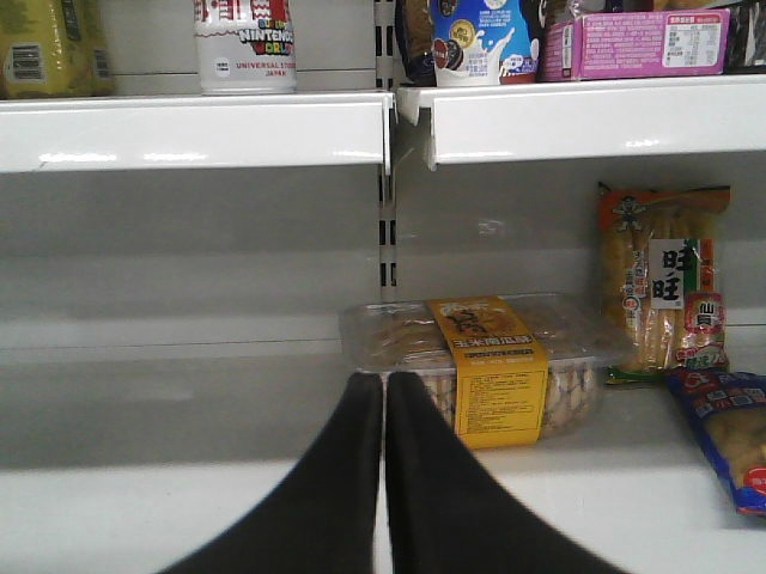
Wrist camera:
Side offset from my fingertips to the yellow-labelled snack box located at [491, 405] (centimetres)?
8.7 cm to the right, approximately.

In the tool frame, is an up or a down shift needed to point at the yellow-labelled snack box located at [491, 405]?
Move down.

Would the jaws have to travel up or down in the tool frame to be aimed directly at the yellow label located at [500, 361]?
Shift down.

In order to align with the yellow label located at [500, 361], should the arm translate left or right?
I'm going with right.

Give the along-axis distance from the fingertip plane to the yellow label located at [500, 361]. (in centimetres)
The yellow label located at [500, 361]: 29.8 cm.

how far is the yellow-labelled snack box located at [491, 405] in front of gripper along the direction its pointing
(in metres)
Approx. 0.297 m.

